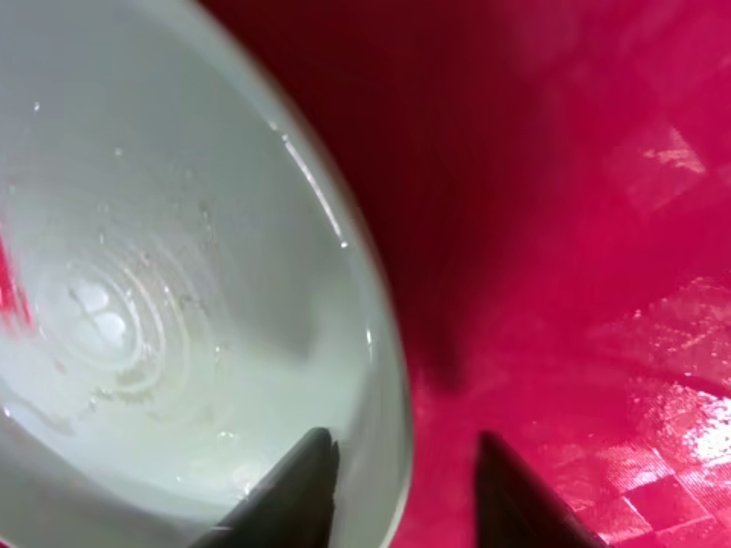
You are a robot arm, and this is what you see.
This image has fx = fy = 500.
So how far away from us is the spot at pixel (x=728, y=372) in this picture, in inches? Maybe 3.3 in.
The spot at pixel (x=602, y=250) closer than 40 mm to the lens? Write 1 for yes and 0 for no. 0
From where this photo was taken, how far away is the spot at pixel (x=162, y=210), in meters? Approximately 0.105 m.
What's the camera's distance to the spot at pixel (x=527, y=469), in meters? I'd estimate 0.073 m.
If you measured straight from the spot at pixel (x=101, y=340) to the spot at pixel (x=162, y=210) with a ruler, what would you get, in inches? ~1.8 in
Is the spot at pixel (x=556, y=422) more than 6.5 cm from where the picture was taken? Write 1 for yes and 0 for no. 1
